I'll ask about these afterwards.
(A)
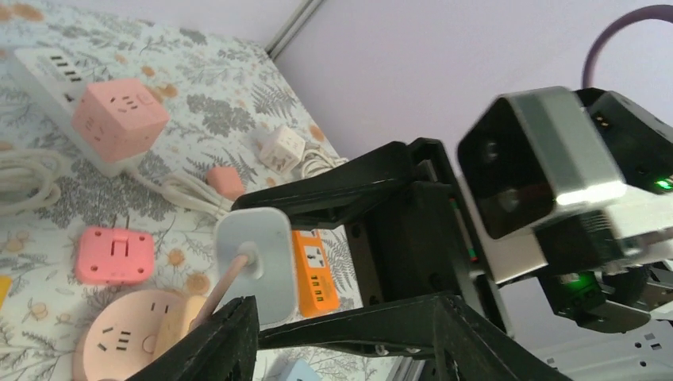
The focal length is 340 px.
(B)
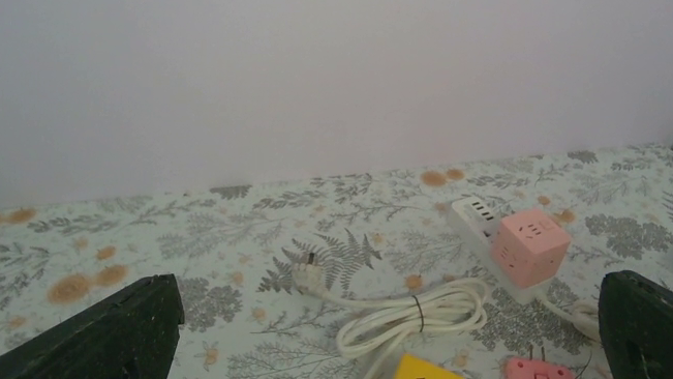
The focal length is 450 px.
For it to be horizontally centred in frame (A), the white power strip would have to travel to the right.
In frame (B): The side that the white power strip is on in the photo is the right.
